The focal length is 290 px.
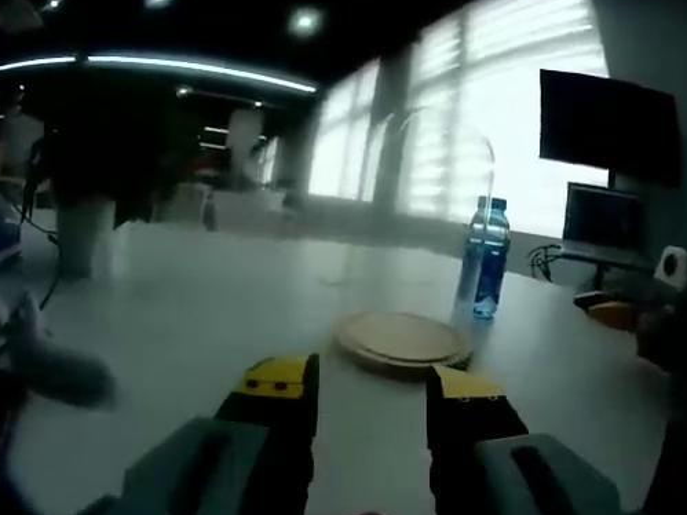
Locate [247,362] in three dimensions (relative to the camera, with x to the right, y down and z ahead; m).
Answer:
(-0.098, 0.105, 0.266)

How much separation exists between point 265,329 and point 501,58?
7.005 feet

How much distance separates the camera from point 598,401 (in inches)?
7.40

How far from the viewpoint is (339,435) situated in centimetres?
18.4

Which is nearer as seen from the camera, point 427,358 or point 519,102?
point 427,358

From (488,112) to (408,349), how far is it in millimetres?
1896

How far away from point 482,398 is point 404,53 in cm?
316.5

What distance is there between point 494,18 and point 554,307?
2.159 meters

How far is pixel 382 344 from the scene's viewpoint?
1.031 feet

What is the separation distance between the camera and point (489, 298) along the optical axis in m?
0.459

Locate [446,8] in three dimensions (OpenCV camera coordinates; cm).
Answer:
(86.5, -227.2, 181.8)

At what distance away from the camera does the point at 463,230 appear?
30.2 centimetres

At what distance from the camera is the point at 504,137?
4.939 ft

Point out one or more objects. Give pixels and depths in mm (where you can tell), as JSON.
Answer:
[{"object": "white pot", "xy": [79, 234]}, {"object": "dark monitor", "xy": [609, 128], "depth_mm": 605}]

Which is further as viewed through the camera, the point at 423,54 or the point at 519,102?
the point at 423,54

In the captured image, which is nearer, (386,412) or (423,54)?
(386,412)

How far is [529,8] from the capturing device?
1111 mm

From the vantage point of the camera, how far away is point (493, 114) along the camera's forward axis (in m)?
1.558
